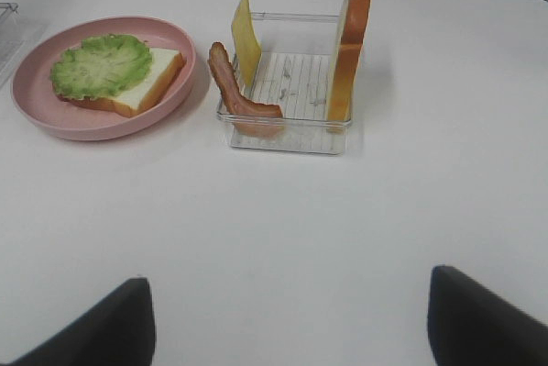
Tell me the horizontal and vertical moves to align the end effector with the crust at [356, 7]. In mm, please. Answer in JSON. Use signs: + is right and down.
=> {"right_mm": 69, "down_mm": -73}
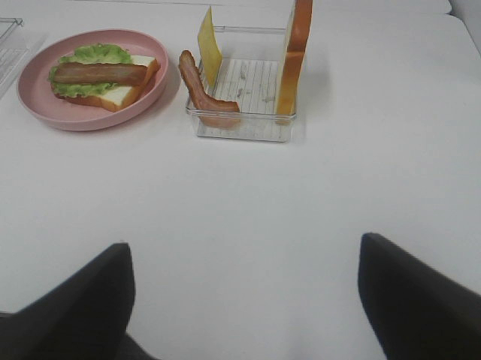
Tell me the horizontal and vertical moves to align the end effector with the crust at [288, 79]. In mm, please. Answer in JSON. Count right and down as positive.
=> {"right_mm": 61, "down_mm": -12}
